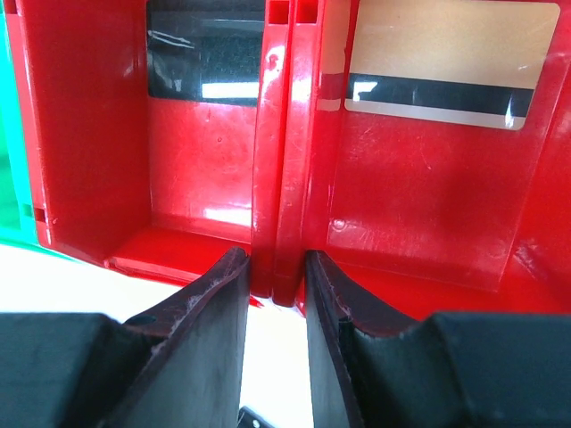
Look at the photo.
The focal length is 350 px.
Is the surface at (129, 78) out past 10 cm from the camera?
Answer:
Yes.
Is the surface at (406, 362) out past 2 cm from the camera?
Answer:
Yes.
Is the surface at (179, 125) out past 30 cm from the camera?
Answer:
No.
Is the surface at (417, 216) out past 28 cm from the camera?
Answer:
No.
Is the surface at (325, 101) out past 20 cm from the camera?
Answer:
No.
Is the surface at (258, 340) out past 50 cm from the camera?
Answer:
No.
